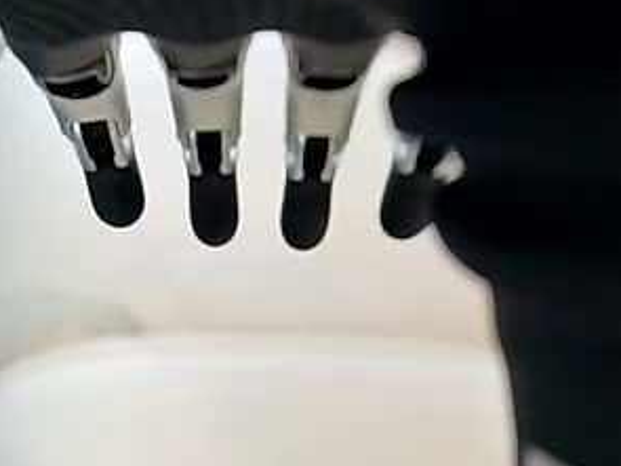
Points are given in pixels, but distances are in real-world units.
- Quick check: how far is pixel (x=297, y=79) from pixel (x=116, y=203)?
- 6.4 centimetres
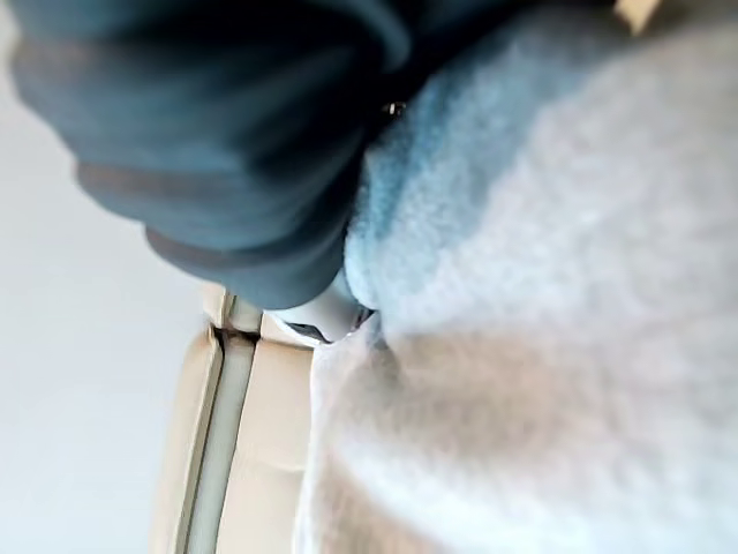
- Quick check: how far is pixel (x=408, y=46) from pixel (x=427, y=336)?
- 5.7 centimetres
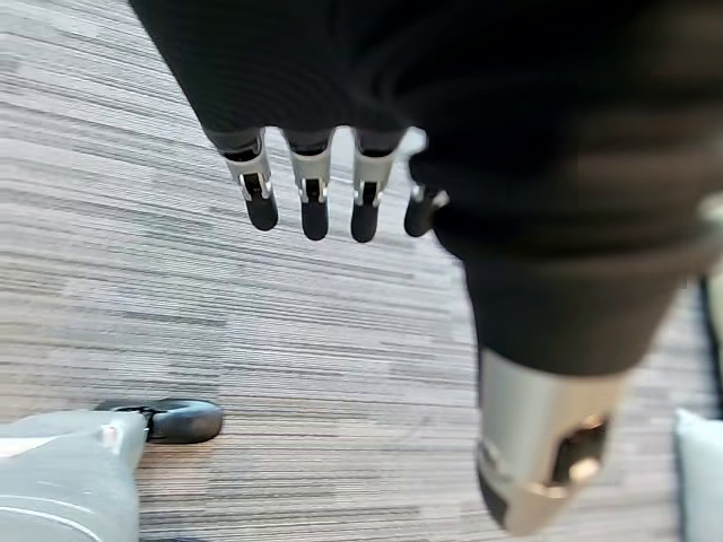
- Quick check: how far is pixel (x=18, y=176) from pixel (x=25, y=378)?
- 29.6 centimetres
